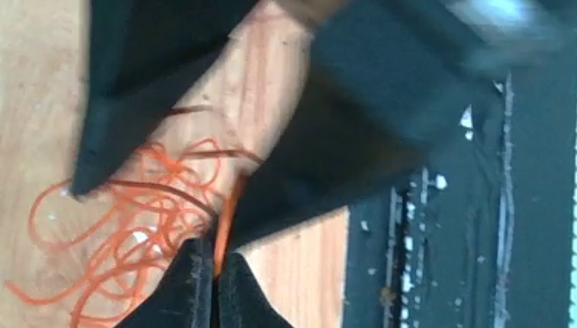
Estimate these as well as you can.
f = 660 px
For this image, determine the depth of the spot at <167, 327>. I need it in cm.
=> 9.2 centimeters
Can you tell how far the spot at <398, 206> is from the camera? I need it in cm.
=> 40.8 centimeters
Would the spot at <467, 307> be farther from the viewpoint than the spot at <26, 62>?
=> yes
